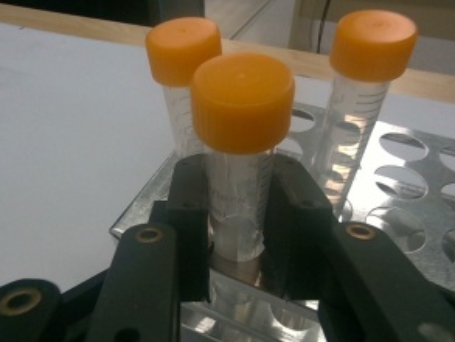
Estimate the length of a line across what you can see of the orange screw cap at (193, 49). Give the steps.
Physical size ≈ 1.9 cm
Edges: (150, 58), (220, 44)
Size in pixels = √((220 - 150)² + (58 - 44)²) = 71 px
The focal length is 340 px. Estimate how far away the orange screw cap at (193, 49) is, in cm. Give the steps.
Distance = focal length · physical size / size in pixels = 340 · 1.9 / 71 = 9.1 cm
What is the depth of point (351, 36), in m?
0.088
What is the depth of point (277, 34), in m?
2.087
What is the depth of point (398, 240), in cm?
10.7
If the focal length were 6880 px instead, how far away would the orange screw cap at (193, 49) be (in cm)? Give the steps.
Distance = focal length · physical size / size in pixels = 6880 · 1.9 / 71 = 184.1 cm
